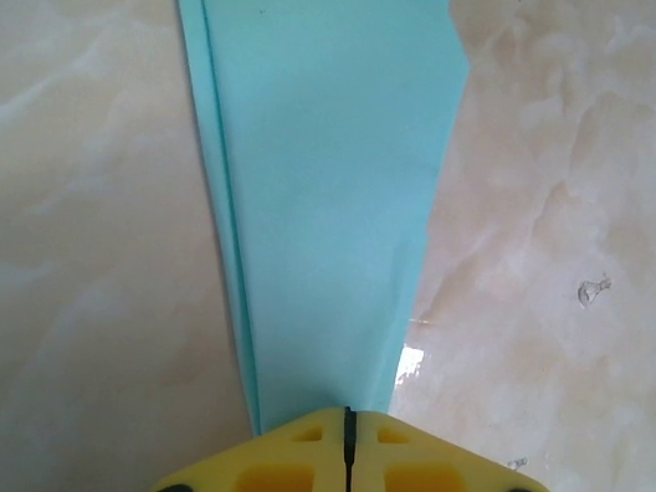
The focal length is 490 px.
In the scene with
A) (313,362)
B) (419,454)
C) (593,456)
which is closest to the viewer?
(419,454)

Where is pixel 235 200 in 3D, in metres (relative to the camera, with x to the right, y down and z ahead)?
(-0.017, -0.008, 0.090)

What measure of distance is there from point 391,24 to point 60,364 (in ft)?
0.305

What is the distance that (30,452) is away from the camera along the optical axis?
0.238ft

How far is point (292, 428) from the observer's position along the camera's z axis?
8.2 cm

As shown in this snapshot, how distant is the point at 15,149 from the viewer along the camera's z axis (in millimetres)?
73

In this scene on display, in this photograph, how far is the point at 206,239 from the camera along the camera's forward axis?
0.280 ft

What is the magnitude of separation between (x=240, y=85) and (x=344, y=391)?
0.063 meters

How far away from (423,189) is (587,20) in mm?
74

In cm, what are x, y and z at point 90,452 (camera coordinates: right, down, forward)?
(-3.7, 3.2, 7.6)

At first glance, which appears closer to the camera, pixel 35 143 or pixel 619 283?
pixel 35 143

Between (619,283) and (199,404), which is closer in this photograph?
(199,404)

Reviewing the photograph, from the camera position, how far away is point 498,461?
0.113 meters

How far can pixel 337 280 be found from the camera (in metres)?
0.100

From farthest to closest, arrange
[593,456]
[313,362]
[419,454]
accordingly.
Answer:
[593,456] > [313,362] > [419,454]

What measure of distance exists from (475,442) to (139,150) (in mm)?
93

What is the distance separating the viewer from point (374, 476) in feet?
0.216

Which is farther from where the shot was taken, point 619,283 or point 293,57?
point 619,283

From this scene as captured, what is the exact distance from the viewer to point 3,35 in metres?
0.073

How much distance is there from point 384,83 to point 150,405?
7.9 centimetres

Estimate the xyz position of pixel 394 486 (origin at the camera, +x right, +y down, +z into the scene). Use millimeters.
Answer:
(10, 35, 70)

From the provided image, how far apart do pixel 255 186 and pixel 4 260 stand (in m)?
0.041

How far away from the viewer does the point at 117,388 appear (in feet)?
0.256
